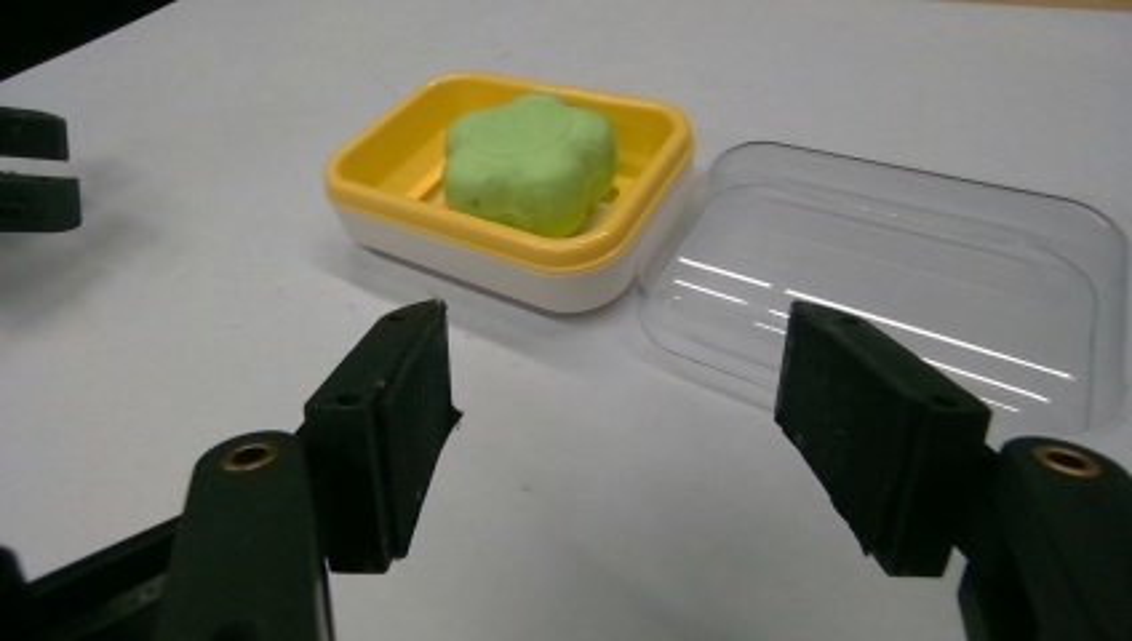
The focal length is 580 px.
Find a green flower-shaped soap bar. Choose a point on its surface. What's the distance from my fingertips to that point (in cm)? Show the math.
Where the fingertips would meet: pixel (611, 354), depth ≈ 11.2 cm
Green flower-shaped soap bar: pixel (529, 161), depth ≈ 19.3 cm
Ahead = object depth − fingertip depth = 19.3 − 11.2 = 8.1 cm
Right of the fingertips ≈ -2.1 cm
Down from the fingertips ≈ -5.9 cm
Straight-line distance = √(ahead² + right² + down²) = √(8.1² + (-2.1)² + (-5.9)²) = 10.2 cm
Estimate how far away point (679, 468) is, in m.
0.164
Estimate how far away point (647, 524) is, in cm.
15.6
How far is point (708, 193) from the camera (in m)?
0.239
